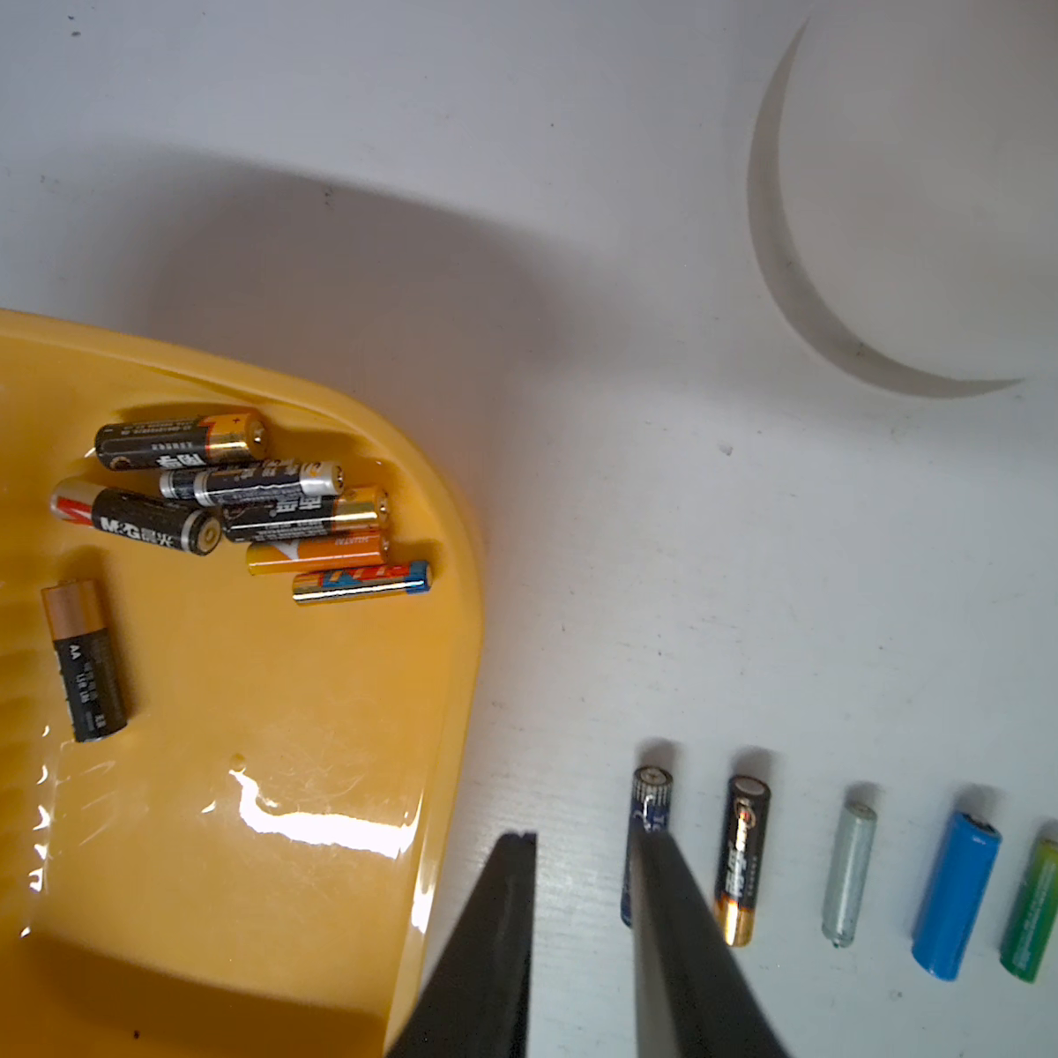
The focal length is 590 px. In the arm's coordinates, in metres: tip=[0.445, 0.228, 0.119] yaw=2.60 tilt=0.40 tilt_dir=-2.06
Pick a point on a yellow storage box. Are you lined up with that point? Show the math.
Yellow storage box: at (187, 825)
Where the gripper would land: (583, 665)
Error right in the picture ≈ -0.137 m
Error up in the picture ≈ -0.056 m
Picture right, in the arm's axes = (cos(yaw), sin(yaw)) = (cos(2.60), sin(2.60)) = (-0.857, 0.516)
Picture up, in the arm's axes = (-sin(yaw), cos(yaw)) = (-0.516, -0.857)
Move = error right · picture right + error up · picture up = -0.137 · (-0.857, 0.516) + (-0.056) · (-0.516, -0.857) = (0.146, -0.023) m
Goal = tip + move = (0.445, 0.228) + (0.146, -0.023) = (0.591, 0.205) m
Distance to move = √(0.146² + (-0.023)²) = 0.148 m
Lined up (within 0.02 m)? 0.148 ≥ 0.02, so no
